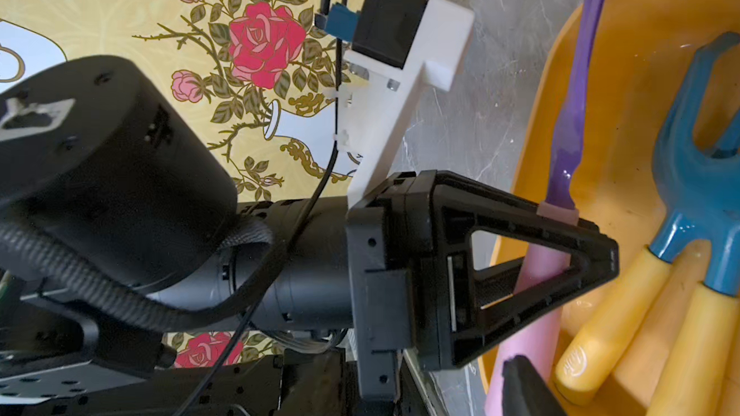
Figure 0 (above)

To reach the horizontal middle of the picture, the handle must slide left.
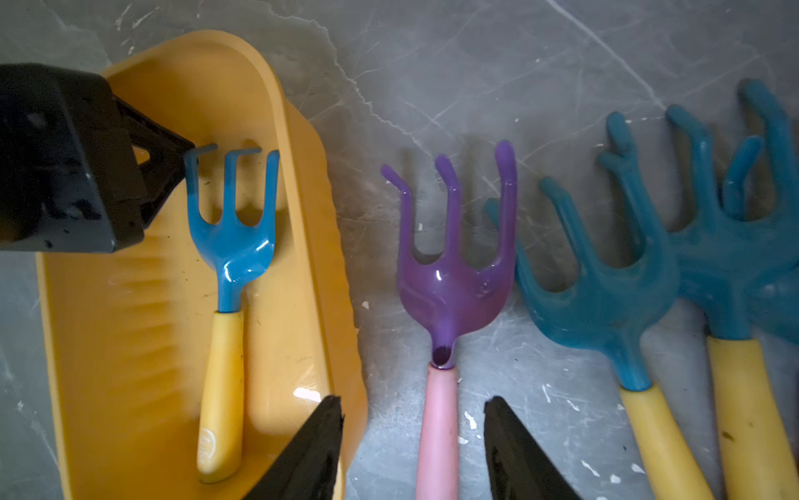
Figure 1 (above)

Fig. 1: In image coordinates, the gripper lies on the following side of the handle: left.
